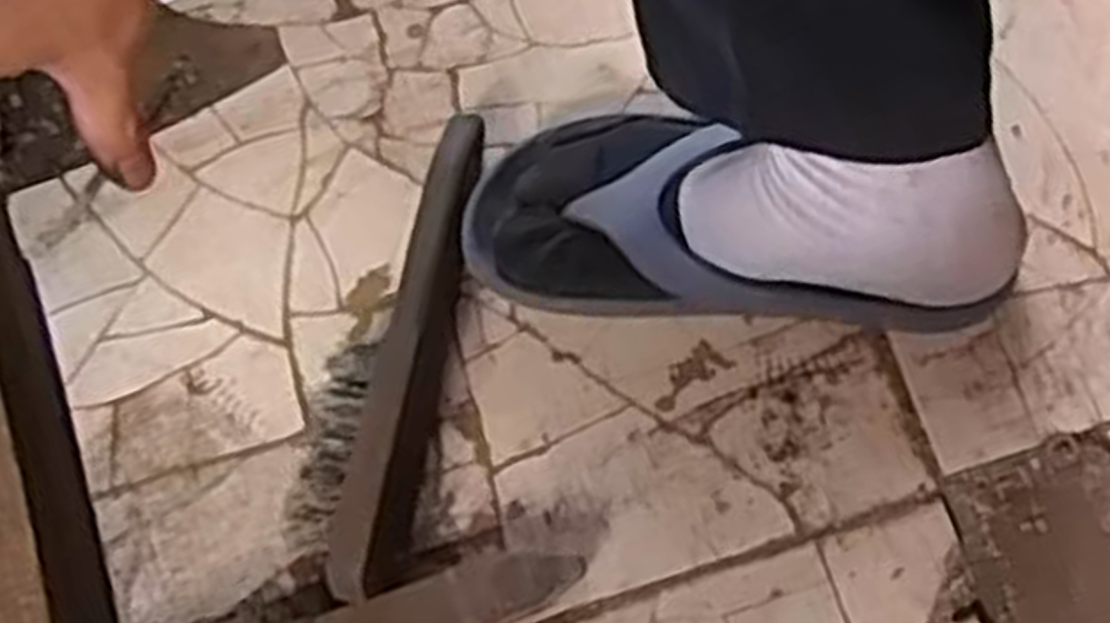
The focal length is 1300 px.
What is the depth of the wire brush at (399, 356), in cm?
61.8
